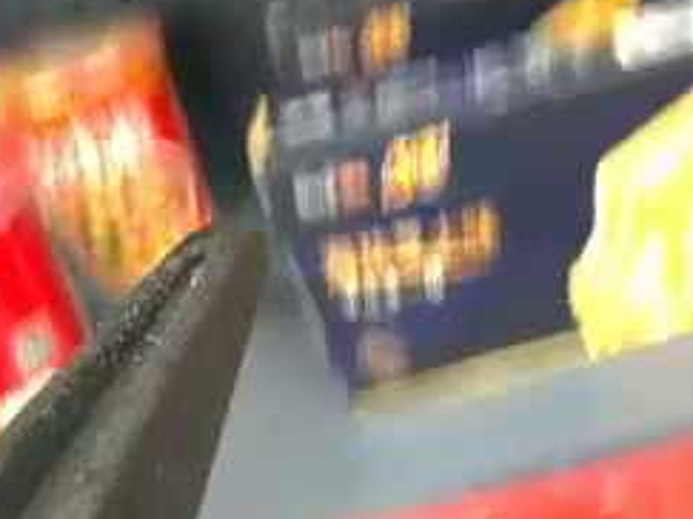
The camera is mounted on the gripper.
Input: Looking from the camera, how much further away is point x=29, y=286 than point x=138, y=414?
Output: The depth offset of point x=29, y=286 relative to point x=138, y=414 is 24.2 centimetres.
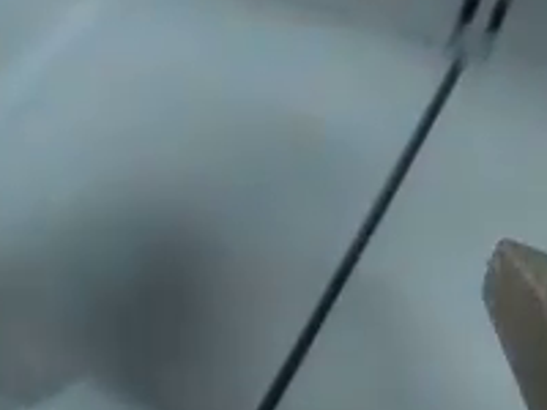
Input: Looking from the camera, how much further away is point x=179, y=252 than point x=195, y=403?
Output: The depth offset of point x=179, y=252 relative to point x=195, y=403 is 3.7 centimetres.
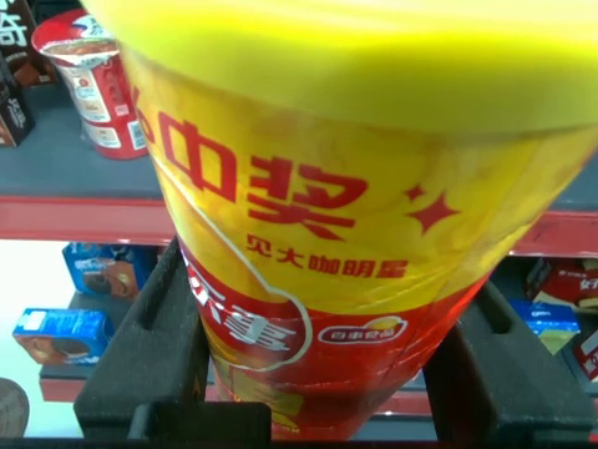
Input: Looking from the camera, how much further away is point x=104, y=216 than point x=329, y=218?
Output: The depth offset of point x=104, y=216 relative to point x=329, y=218 is 29.3 centimetres.
